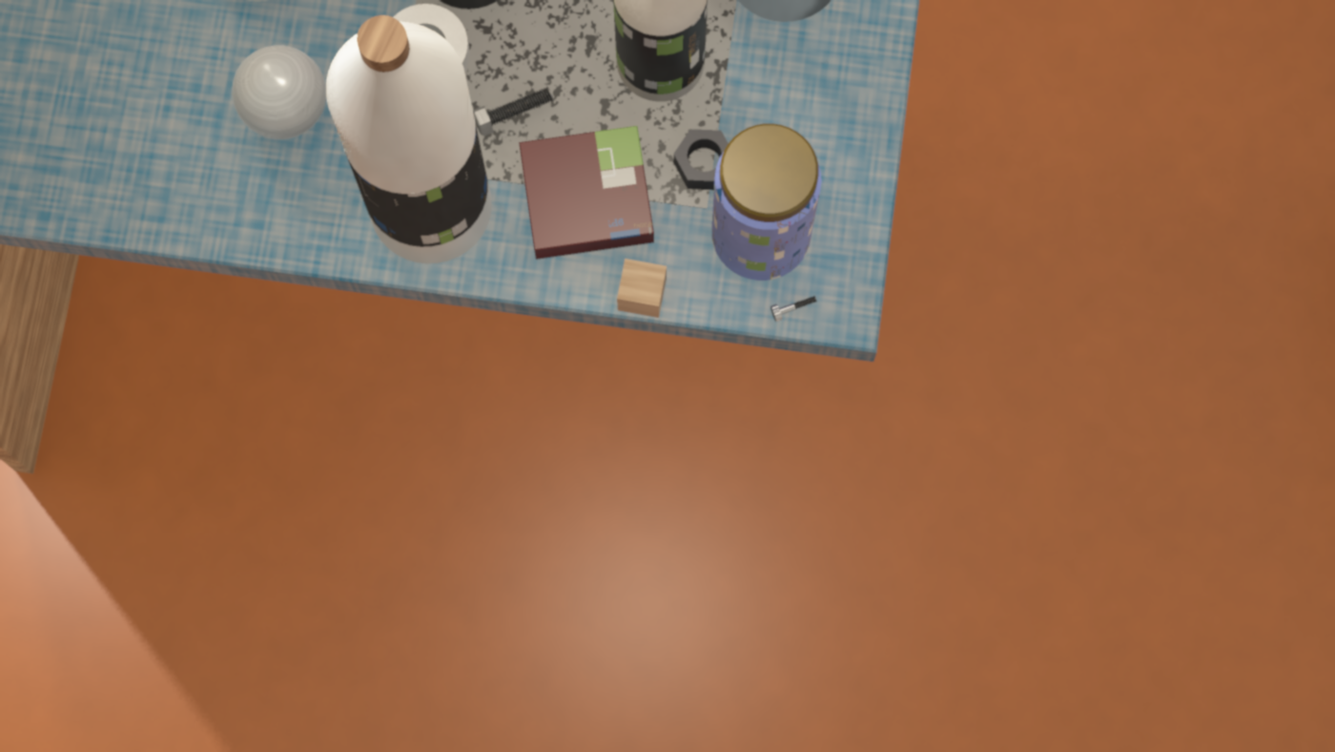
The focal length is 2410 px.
### So how far away from us is the block @ (642, 288) in this picture? (Unit: meters)
1.69 m

### So how far away from us is the jar @ (765, 201) in this picture? (Unit: meters)
1.59 m

### So how far away from us is the nut @ (691, 145) in this picture? (Unit: meters)
1.73 m

### So how far away from us is the bolt @ (509, 110) in this picture? (Unit: meters)
1.74 m

### So how far away from us is the surface at (1012, 450) in this picture? (Unit: meters)
2.62 m

### So how far away from us is the surface at (1213, 726) in this picture? (Unit: meters)
2.54 m

### For this image, determine the depth of the surface at (1041, 48). (Unit: meters)
2.73 m

### Which is nearest the camera out of the surface at (906, 212) and the surface at (580, 185)?
The surface at (580, 185)

